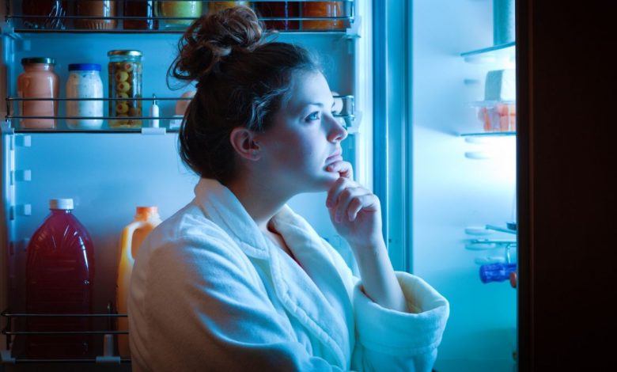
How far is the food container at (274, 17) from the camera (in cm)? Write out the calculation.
Endpoints: (256, 11), (299, 11)
Real size ≈ 11.6 cm
Size in pixels = 299 − 256 = 43 px
Focal length ≈ 670 px
Depth = focal length × real size / size in pixels = 670 × 11.6 / 43 = 180.7 cm
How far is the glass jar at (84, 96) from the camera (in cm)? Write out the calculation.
Endpoints: (84, 63), (84, 128)
Real size ≈ 17.1 cm
Size in pixels = 128 − 63 = 65 px
Depth = focal length × real size / size in pixels = 670 × 17.1 / 65 = 176.3 cm
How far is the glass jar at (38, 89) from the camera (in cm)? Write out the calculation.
Endpoints: (38, 56), (38, 129)
Real size ≈ 18.9 cm
Size in pixels = 129 − 56 = 73 px
Depth = focal length × real size / size in pixels = 670 × 18.9 / 73 = 173.5 cm
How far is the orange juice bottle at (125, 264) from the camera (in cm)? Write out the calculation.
Endpoints: (154, 206), (119, 354)
Real size ≈ 40.3 cm
Size in pixels = √((154 − 119)² + (354 − 206)²) = 152 px
Depth = focal length × real size / size in pixels = 670 × 40.3 / 152 = 177.6 cm
